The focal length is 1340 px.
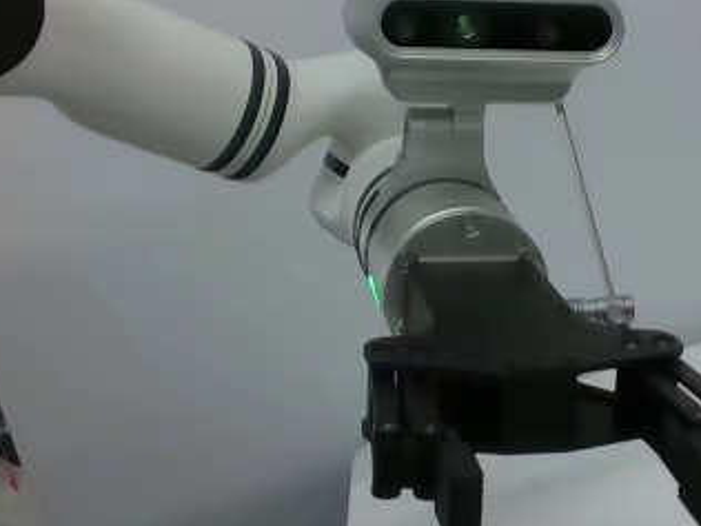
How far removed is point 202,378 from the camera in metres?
0.904

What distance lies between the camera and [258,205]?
880 mm

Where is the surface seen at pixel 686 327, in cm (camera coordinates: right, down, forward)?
(22.5, 4.3, 88.4)

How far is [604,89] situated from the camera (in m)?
0.856

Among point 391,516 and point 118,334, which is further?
point 118,334

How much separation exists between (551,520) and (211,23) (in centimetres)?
38.7

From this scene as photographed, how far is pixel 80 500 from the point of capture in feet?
3.028

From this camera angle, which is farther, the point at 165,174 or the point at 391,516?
the point at 165,174

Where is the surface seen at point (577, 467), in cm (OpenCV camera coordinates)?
(12.2, 11.0, 71.8)

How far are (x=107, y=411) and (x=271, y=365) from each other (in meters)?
0.112

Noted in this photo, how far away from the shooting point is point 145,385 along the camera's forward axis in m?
0.906

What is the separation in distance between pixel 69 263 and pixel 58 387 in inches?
3.29

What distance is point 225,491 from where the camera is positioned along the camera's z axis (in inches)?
36.11

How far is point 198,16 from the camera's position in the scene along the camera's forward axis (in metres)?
0.855

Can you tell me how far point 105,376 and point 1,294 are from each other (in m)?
0.085

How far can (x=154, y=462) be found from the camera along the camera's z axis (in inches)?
36.06

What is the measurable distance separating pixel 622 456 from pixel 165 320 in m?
0.329

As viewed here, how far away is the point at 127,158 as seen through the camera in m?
0.878

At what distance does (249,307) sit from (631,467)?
0.301m

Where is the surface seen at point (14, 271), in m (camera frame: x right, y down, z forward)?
(-0.215, 0.005, 0.895)
